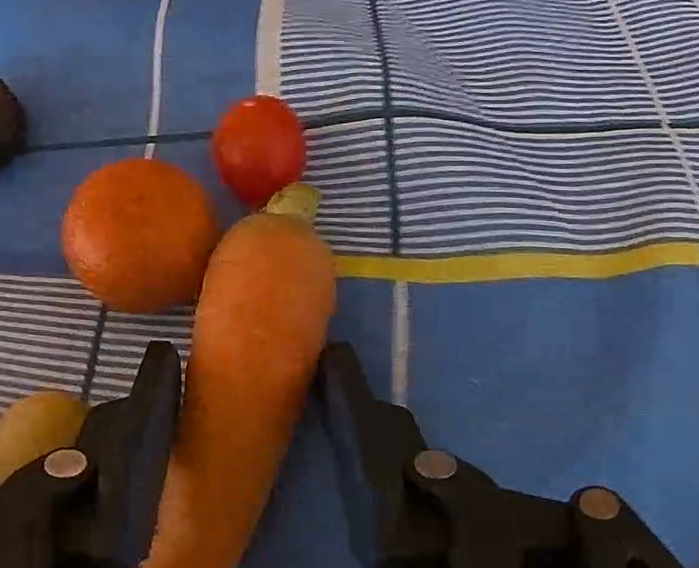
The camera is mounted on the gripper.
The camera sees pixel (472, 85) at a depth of 16.7 cm.
